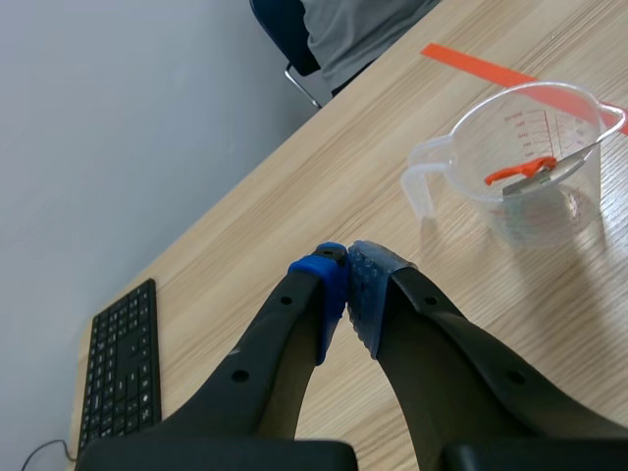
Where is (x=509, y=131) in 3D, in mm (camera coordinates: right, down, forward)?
(139, -80, 277)

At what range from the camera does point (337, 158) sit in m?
0.473

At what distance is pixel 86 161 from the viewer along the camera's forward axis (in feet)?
2.101

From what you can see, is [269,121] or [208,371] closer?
[208,371]

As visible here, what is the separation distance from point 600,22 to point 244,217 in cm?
43.2

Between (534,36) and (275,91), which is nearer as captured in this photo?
(534,36)

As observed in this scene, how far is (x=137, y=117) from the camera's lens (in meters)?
0.716

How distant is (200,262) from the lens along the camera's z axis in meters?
0.521

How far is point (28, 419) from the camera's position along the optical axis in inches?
20.78

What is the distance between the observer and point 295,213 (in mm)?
462

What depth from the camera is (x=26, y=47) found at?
0.588 metres

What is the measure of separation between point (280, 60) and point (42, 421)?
0.904 m

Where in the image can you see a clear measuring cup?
[535,162]

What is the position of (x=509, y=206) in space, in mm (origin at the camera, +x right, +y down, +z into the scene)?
(116, -22, 232)

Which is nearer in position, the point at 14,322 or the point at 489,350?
the point at 489,350

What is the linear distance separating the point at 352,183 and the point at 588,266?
243 millimetres

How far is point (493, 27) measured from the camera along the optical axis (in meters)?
0.439

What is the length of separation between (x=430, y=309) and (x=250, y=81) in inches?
37.54
